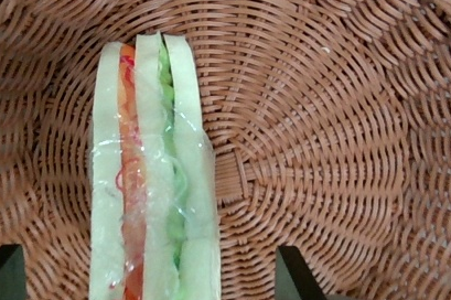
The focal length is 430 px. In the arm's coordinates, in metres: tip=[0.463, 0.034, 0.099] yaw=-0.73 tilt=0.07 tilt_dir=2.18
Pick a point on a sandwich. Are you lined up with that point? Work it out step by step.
Sandwich: at (153, 221)
Spot straight below the gripper: (153, 251)
Gap right in the image ≈ 0.000 m
Gap up in the image ≈ 0.011 m
Image right, in the arm's axes = (cos(yaw), sin(yaw)) = (cos(-0.73), sin(-0.73)) = (0.745, -0.667)
Image up, in the arm's axes = (-sin(yaw), cos(yaw)) = (0.667, 0.745)
Move = gap right × image right + gap up × image up = 0.000 × (0.745, -0.667) + 0.011 × (0.667, 0.745) = (0.007, 0.008) m
New position = tip + move = (0.463, 0.034) + (0.007, 0.008) = (0.470, 0.042) m
Length of the move = √(0.007² + 0.008²) = 0.011 m
Lined up (within 0.02 m)? 0.011 < 0.02, so yes
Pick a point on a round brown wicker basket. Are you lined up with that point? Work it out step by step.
Round brown wicker basket: at (358, 65)
Spot straight below the gripper: (153, 251)
Gap right in the image ≈ 0.102 m
Gap up in the image ≈ 0.066 m
Image right, in the arm's axes = (cos(yaw), sin(yaw)) = (cos(-0.73), sin(-0.73)) = (0.745, -0.667)
Image up, in the arm's axes = (-sin(yaw), cos(yaw)) = (0.667, 0.745)
Move = gap right × image right + gap up × image up = 0.102 × (0.745, -0.667) + 0.066 × (0.667, 0.745) = (0.120, -0.019) m
New position = tip + move = (0.463, 0.034) + (0.120, -0.019) = (0.583, 0.015) m
Length of the move = √(0.120² + (-0.019)²) = 0.121 m
Lined up (within 0.02 m)? 0.121 ≥ 0.02, so no
